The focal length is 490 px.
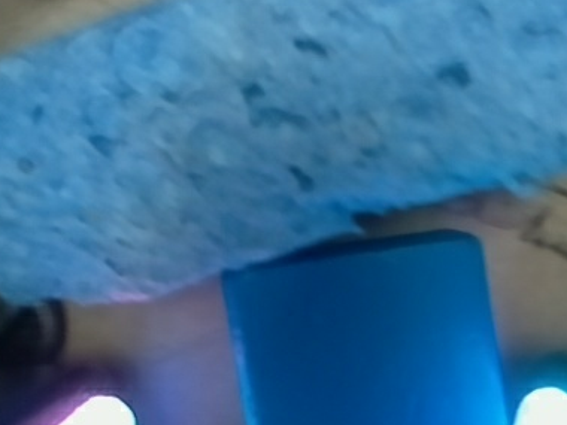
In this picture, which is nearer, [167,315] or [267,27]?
[267,27]

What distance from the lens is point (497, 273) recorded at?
0.07 metres

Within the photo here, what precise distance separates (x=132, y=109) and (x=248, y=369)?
0.04 metres

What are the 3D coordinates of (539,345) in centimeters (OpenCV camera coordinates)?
(3.8, 2.0, 7.1)

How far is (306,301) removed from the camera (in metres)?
0.06

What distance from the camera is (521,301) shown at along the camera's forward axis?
0.231 feet

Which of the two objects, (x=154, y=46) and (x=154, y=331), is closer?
(x=154, y=46)

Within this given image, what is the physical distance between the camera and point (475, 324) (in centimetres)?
6.4

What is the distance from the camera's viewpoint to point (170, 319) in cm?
7.2

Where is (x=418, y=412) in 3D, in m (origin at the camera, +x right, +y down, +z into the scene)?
(0.018, 0.027, 0.063)

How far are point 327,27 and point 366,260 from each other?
3.0 cm

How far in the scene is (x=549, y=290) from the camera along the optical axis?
0.07 m

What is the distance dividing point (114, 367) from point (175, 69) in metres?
0.05

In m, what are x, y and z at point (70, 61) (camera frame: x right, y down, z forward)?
(-0.020, -0.014, 0.047)

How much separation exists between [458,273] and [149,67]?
45 mm

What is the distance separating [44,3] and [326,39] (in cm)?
4.5

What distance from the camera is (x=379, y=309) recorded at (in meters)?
0.06

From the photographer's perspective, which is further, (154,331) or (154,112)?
(154,331)

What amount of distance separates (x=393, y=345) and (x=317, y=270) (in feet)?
0.05

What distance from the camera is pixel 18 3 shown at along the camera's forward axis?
0.220ft

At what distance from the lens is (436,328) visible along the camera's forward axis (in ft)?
0.21
